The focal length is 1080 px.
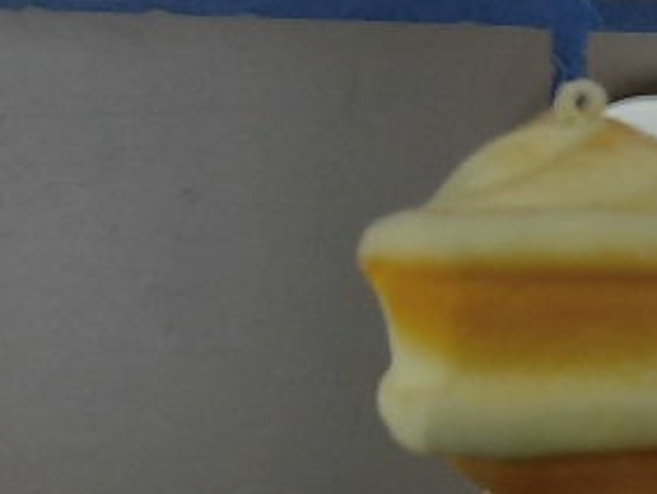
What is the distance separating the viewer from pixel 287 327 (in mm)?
346

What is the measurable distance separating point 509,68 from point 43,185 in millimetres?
143

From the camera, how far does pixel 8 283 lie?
1.167 ft

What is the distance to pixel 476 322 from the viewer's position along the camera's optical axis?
127 mm

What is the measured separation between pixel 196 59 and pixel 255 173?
0.122ft

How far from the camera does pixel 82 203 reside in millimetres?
340

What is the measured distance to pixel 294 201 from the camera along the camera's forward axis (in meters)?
0.327

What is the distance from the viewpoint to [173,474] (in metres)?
0.375

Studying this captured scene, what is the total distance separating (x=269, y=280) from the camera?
1.115 ft

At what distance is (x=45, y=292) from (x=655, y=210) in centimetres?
26.0

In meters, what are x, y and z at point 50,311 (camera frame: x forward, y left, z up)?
(0.357, 0.085, -0.019)

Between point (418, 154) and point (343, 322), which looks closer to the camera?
point (418, 154)

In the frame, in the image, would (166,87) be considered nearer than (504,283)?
No

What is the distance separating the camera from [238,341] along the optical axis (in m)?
0.350

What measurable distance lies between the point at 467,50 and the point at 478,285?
7.21 inches

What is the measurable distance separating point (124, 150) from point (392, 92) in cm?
8.2

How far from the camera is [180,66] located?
31.6cm

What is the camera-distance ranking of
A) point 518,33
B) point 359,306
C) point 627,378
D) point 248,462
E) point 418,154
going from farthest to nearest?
point 248,462 > point 359,306 > point 418,154 > point 518,33 > point 627,378

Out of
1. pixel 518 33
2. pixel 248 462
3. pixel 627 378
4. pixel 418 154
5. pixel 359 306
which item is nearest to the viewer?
pixel 627 378

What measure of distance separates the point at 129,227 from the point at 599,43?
0.495 feet

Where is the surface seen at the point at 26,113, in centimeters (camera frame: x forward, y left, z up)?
(33.1, 8.7, 4.0)

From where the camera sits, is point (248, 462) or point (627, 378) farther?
point (248, 462)

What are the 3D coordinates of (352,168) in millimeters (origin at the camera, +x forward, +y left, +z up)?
(320, -7, 23)
